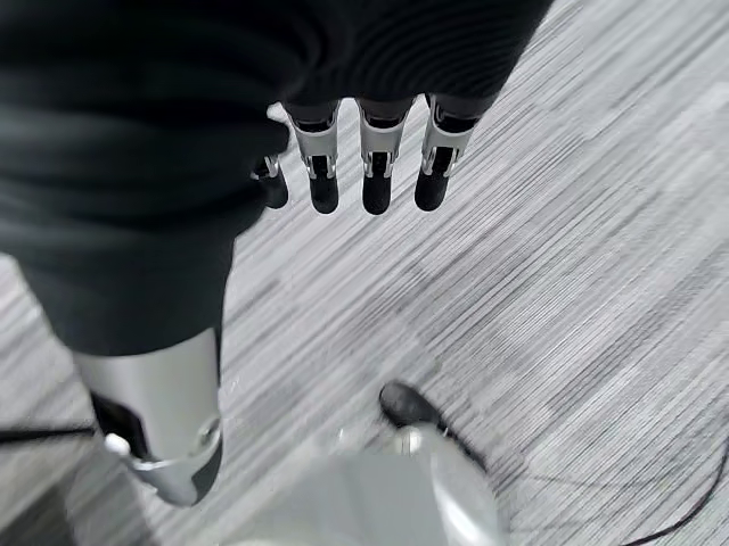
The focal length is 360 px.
Which sits further from the lens, the surface at column 641, row 346 or the surface at column 205, row 89? surface at column 641, row 346
What distance separates the surface at column 459, row 304 from the surface at column 205, row 89 in centimeters? 61.1
What's the depth of the surface at column 540, row 320 in this frame in centimeters? 58.9
